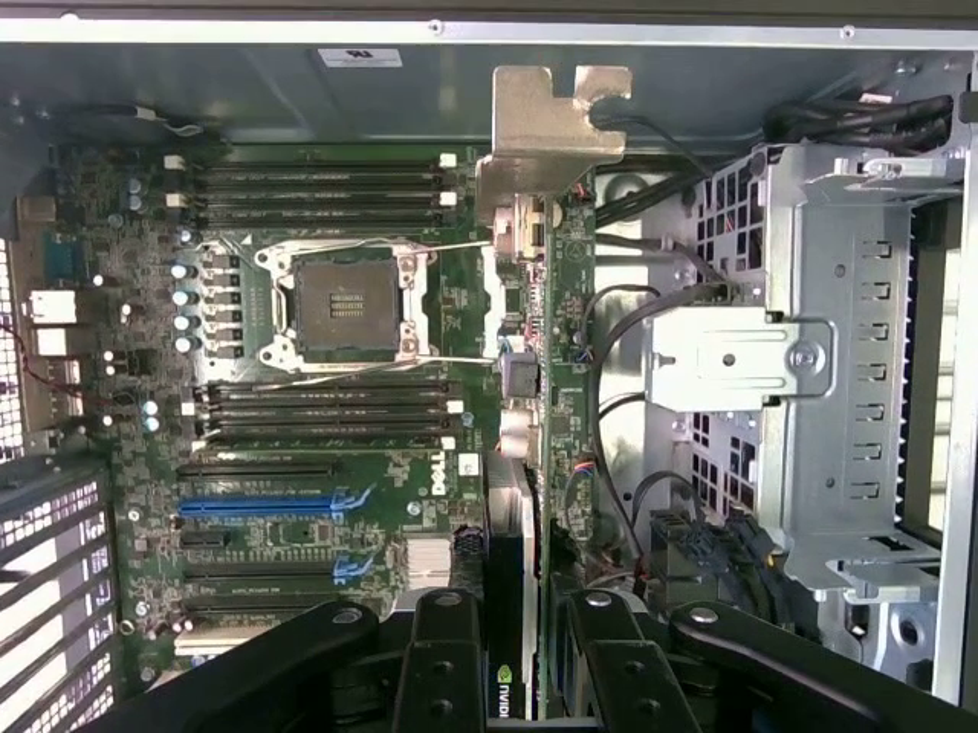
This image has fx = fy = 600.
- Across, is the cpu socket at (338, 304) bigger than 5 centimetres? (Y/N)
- Y.
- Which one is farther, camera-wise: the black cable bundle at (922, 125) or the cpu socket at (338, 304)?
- The cpu socket.
